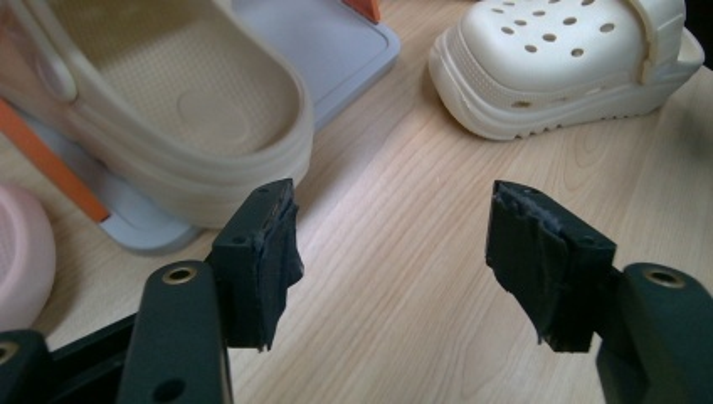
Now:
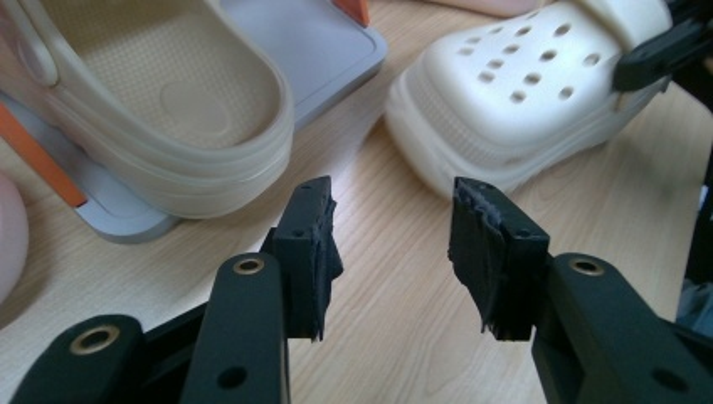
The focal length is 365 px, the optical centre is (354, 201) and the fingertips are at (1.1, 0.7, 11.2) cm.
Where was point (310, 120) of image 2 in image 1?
[329, 120]
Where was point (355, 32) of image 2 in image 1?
[367, 29]
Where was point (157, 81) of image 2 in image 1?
[173, 91]
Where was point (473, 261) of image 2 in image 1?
[522, 269]
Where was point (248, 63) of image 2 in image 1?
[264, 66]
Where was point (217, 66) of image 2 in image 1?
[233, 71]
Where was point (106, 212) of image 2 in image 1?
[130, 226]
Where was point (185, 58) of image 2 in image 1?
[200, 65]
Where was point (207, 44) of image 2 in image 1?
[221, 50]
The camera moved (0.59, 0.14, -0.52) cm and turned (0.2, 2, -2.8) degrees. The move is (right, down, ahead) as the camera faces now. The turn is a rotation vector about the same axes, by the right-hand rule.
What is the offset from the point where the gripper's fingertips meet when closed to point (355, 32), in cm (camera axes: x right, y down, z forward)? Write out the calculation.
Match in image 1: (367, 29)
Lens distortion: small
Corrected for the turn = (367, 29) rotated by (-0.2, -2, 2.8) degrees = (363, 31)
Shift in x = 363 - 355 = 8 px, too small to triangulate
Estimated depth ≈ 29.2 cm
Right of the camera = (x - centre x) * depth / focal length = (355 - 354) * 29.2 / 365 = 0.1 cm
Down from the camera = (y - centre y) * depth / focal length = (32 - 201) * 29.2 / 365 = -13.5 cm
From the fingertips = (right, down, depth) - fingertips = (0.1, -13.5, 29.2) - (1.1, 0.7, 11.2) = (-1.0, -14.2, 18.0) cm
Would closing now pinch that exact spot? no
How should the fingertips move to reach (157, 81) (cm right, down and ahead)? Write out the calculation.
Match in image 1: (173, 91)
Lens distortion: small
Corrected for the turn = (173, 91) rotated by (-0.2, -2, 2.8) degrees = (163, 81)
Shift in x = 163 - 157 = 6 px, too small to triangulate
Estimated depth ≈ 18.3 cm
Right of the camera = (x - centre x) * depth / focal length = (157 - 354) * 18.3 / 365 = -9.9 cm
Down from the camera = (y - centre y) * depth / focal length = (81 - 201) * 18.3 / 365 = -6.0 cm
From the fingertips = (right, down, depth) - fingertips = (-9.9, -6.0, 18.3) - (1.1, 0.7, 11.2) = (-11.0, -6.7, 7.1) cm
Would closing now pinch that exact spot? no
